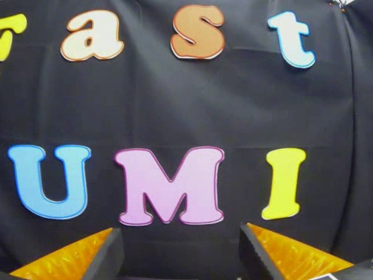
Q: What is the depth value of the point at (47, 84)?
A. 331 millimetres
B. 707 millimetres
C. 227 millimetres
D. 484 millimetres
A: B
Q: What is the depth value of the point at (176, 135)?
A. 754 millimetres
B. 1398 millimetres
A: A
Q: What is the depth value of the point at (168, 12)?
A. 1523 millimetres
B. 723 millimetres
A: B
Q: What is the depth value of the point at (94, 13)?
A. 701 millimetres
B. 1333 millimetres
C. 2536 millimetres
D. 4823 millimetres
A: A
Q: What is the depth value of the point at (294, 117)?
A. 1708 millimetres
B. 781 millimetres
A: B
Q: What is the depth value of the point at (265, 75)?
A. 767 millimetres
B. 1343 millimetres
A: A
